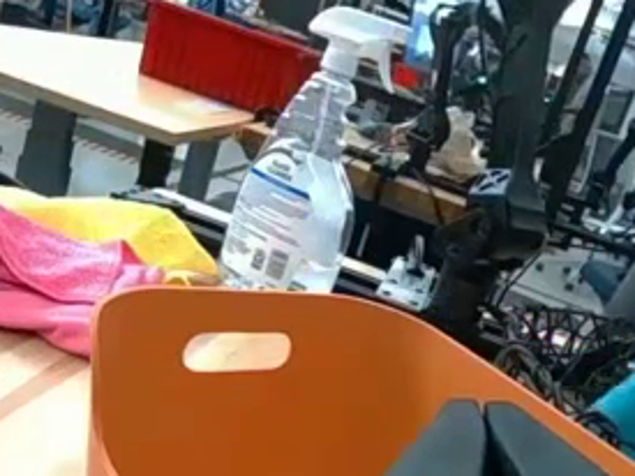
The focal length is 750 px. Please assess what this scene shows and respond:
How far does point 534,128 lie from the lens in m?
0.722

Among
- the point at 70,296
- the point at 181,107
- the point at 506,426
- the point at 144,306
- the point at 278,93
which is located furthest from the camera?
the point at 278,93

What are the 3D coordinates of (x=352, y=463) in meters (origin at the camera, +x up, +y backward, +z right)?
(-0.127, -0.414, 0.020)

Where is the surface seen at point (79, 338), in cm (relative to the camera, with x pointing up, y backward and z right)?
(-6.9, -52.6, -15.8)

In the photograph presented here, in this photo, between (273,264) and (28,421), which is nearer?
(28,421)

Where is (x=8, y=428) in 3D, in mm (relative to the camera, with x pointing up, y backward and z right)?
(-106, -429, -169)

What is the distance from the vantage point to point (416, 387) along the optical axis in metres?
0.395

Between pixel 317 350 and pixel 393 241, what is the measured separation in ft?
4.947

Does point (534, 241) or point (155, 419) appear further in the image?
point (534, 241)

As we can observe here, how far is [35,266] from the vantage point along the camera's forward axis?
22.55 inches

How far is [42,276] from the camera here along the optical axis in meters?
0.568

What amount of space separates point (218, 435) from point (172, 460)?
2.6cm

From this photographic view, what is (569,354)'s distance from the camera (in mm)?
738

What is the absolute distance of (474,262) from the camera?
735 mm

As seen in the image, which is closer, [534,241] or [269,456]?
[269,456]

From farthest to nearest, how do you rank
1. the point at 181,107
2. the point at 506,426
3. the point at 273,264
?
the point at 181,107
the point at 273,264
the point at 506,426

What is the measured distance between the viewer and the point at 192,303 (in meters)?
0.359

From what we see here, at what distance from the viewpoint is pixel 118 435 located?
0.349 metres

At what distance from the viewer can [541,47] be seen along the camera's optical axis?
72.2 centimetres

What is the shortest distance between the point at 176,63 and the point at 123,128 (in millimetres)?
691

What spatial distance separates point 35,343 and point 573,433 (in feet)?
1.206

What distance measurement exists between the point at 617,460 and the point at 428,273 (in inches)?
23.86

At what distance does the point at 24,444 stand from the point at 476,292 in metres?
0.459
